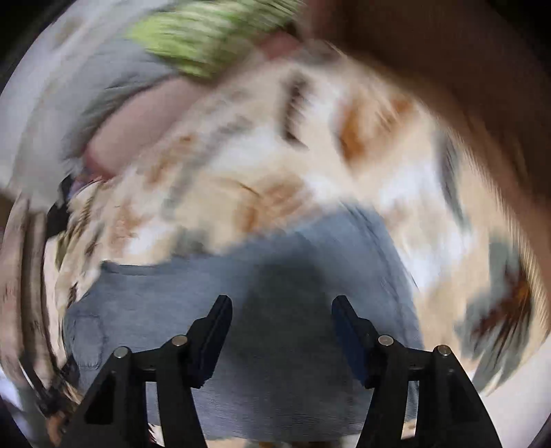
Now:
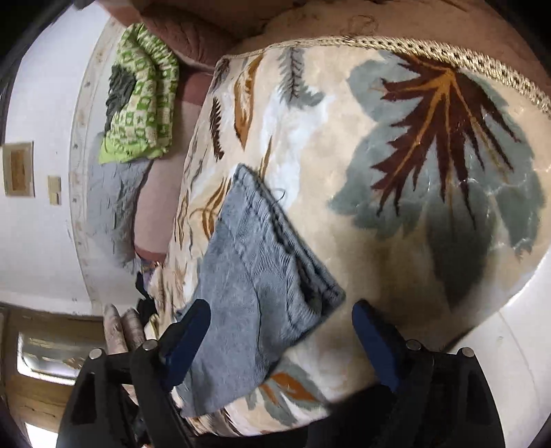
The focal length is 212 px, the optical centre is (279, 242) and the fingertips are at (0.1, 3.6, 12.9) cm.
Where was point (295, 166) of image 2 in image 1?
[434, 268]
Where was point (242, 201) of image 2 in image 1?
[369, 256]
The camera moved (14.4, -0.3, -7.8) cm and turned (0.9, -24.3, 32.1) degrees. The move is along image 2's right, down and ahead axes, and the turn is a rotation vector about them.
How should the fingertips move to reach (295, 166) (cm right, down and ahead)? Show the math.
Match in image 1: (434, 268)
Lens distortion: too large to triangulate
Depth ≈ 15.2 cm
Right of the camera ≈ 1.2 cm
Down from the camera ≈ -5.7 cm
Offset = (right, down, depth) - fingertips = (1.2, -5.7, 15.2) - (0.1, 3.6, 12.9) = (1.1, -9.3, 2.3) cm
Would closing now pinch that exact spot? no
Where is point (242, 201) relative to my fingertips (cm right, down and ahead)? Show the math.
Match in image 1: (369, 256)
Lens distortion: small
Corrected for the turn = (369, 256) rotated by (-0.9, 24.3, -32.1) degrees = (494, 167)
Parallax in x = 494 - 242 = 252 px
Pixels from centre = 494 - 279 = 215 px
Depth = (focal length * move right - pixels from centre * move ahead) / parallax = (212 * 14.4 - 215 * (-7.8)) / 252 = (3052.8 - (-1677)) / 252 = 4729.8 / 252 = 18.8 cm
Right of the camera = (x - centre x) * depth / focal length = (242 - 279) * 18.8 / 212 = -3.3 cm
Down from the camera = (y - centre y) * depth / focal length = (201 - 242) * 18.8 / 212 = -3.6 cm
Offset = (right, down, depth) - fingertips = (-3.3, -3.6, 18.8) - (0.1, 3.6, 12.9) = (-3.4, -7.2, 5.9) cm
Would closing now pinch that exact spot? no
